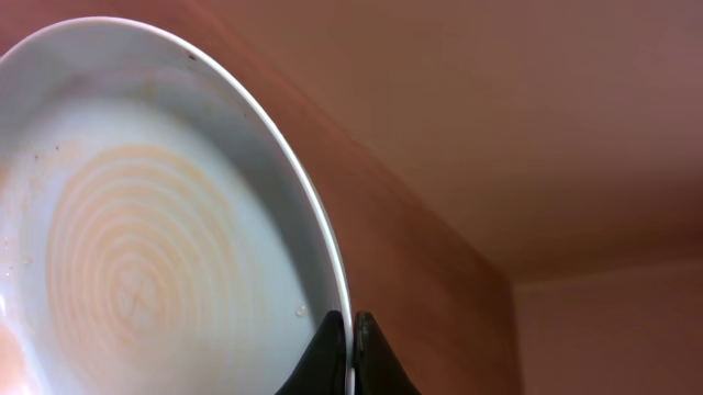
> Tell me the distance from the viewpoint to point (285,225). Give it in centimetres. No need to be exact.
12 cm
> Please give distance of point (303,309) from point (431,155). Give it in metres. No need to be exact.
0.45 m
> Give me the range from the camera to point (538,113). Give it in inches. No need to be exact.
17 in
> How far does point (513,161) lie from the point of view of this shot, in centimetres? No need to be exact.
52 cm
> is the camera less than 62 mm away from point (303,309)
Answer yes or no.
no
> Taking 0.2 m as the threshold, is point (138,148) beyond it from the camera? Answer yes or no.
no
